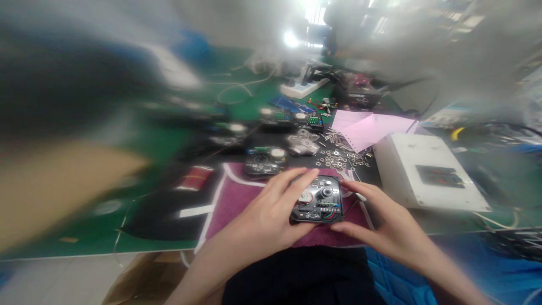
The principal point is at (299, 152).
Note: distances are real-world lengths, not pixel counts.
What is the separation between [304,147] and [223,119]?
217 mm

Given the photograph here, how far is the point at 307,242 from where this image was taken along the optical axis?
0.216 meters

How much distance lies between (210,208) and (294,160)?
202 millimetres

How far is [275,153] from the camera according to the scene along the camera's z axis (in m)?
0.252

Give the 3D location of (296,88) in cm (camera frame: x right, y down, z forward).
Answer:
(-1.2, -30.4, 47.6)

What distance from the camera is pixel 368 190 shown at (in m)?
0.194

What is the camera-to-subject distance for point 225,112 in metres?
0.345

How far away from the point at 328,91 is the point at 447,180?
1.961 feet

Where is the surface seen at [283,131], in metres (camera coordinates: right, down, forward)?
(-0.056, -0.095, 0.458)

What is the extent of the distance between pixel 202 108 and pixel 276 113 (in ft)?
0.602

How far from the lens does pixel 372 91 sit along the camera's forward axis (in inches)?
16.46

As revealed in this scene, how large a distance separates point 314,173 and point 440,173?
22.8cm

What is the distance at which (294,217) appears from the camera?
0.629 ft

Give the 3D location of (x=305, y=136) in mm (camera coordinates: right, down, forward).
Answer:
(13, -46, 295)

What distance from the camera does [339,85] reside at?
1.494 ft

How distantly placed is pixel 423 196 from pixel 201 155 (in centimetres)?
43.4

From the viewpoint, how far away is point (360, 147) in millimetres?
352

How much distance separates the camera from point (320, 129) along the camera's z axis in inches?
13.69
